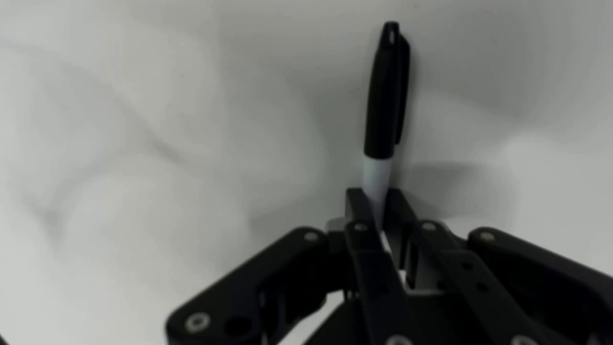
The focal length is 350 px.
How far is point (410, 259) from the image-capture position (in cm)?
13.1

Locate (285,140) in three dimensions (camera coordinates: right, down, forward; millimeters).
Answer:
(-12, -16, 169)

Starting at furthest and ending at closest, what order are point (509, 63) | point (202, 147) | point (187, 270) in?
point (187, 270) > point (202, 147) > point (509, 63)

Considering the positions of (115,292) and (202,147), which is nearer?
(202,147)

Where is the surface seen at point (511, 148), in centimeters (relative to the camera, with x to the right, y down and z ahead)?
(9.4, -1.1, 16.5)

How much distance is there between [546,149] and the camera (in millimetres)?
164

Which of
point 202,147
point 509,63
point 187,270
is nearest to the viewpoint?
point 509,63

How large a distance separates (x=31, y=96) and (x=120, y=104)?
0.140 ft

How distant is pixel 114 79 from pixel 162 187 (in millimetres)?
57

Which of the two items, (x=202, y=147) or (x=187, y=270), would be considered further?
(x=187, y=270)

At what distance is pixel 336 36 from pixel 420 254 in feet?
0.308

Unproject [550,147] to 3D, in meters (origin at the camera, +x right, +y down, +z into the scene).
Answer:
(0.112, -0.012, 0.164)

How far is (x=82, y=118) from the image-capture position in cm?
17.0

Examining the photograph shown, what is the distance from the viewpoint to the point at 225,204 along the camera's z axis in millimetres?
186

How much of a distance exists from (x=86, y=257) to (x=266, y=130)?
13.9cm

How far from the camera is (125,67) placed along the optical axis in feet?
0.519

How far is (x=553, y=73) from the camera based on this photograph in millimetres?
150

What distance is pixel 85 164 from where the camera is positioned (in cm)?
18.1

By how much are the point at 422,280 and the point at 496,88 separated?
93 mm

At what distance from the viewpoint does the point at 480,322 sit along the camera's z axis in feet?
0.250

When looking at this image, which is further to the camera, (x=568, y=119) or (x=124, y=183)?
(x=124, y=183)

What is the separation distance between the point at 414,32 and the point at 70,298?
0.255 m

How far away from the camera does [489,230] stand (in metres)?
0.122
